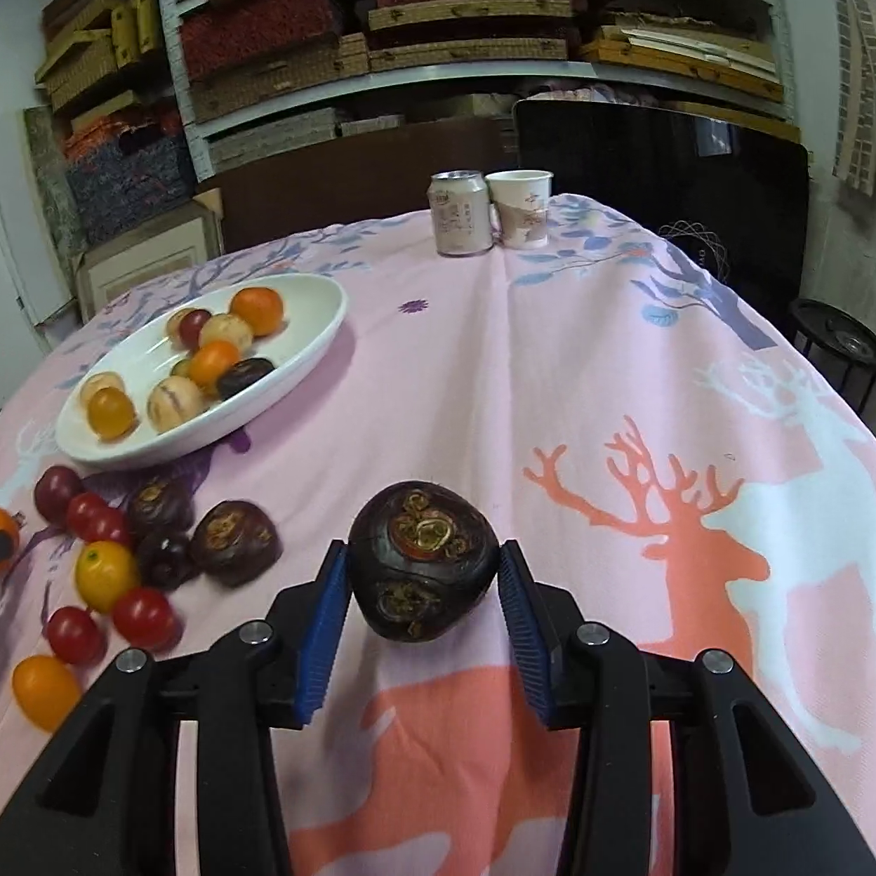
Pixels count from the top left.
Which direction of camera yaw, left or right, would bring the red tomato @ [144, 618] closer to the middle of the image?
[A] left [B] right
A
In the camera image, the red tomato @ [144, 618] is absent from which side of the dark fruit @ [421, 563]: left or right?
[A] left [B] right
B
